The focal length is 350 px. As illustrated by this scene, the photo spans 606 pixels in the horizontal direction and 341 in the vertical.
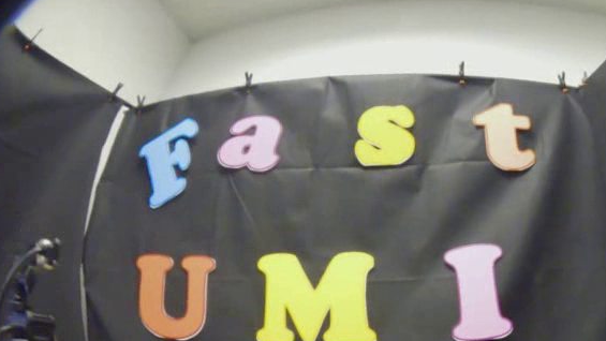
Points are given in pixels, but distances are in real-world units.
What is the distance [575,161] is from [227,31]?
178.5 centimetres

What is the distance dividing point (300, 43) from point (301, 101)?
0.450 m

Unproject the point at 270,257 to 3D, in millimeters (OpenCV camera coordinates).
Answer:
(-107, 293, 1032)

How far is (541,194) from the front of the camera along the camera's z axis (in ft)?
2.742

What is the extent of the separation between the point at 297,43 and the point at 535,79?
3.454ft

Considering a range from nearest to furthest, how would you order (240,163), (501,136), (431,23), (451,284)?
(451,284) → (501,136) → (240,163) → (431,23)

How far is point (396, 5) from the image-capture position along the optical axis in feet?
4.972

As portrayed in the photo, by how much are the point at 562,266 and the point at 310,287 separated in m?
0.760

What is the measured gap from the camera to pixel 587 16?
141.9 centimetres

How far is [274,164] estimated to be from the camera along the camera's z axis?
116.6cm

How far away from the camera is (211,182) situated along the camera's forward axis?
1.176m

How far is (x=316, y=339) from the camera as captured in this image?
89.3 centimetres

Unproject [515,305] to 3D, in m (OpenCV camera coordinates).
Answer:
(0.574, 0.416, 0.744)

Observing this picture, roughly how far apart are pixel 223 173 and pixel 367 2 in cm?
117.4

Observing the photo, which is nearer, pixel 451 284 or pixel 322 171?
pixel 451 284

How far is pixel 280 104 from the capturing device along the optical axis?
4.153 ft

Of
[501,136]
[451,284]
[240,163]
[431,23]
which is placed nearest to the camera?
[451,284]

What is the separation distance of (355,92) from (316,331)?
36.08 inches

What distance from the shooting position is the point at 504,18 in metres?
1.421

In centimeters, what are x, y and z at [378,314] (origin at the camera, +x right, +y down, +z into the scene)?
(19.5, 45.9, 87.4)

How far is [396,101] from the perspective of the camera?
119.1 centimetres

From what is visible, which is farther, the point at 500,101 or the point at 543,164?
the point at 500,101

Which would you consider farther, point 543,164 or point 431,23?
point 431,23
